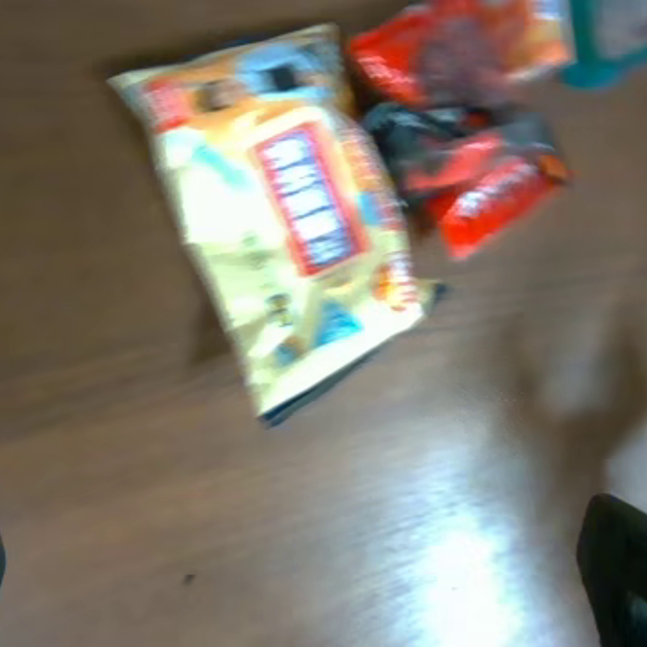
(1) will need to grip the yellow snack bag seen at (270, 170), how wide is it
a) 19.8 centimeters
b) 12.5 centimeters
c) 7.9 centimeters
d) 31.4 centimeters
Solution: b
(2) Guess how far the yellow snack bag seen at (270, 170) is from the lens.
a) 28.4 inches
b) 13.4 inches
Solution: b
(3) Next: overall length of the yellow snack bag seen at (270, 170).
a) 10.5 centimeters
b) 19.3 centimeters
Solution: b
